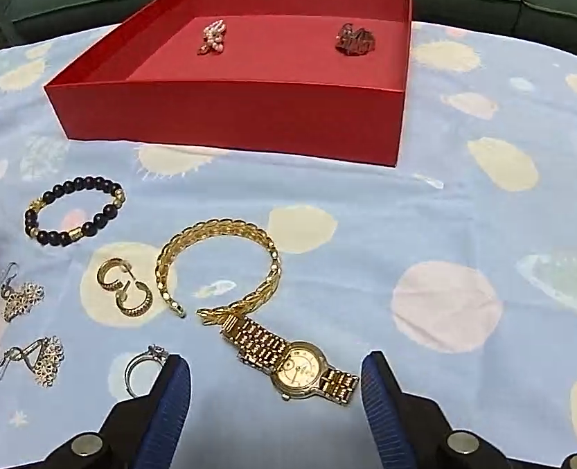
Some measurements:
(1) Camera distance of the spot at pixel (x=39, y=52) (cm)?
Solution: roughly 44.8cm
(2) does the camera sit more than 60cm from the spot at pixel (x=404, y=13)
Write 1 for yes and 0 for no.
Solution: 0
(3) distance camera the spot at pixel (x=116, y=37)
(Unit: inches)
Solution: roughly 12.5in
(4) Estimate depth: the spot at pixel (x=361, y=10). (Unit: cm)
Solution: roughly 38.5cm
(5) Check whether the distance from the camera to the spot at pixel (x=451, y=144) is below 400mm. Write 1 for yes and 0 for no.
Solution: 1
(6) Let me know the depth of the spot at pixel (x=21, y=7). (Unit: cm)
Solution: roughly 99.4cm
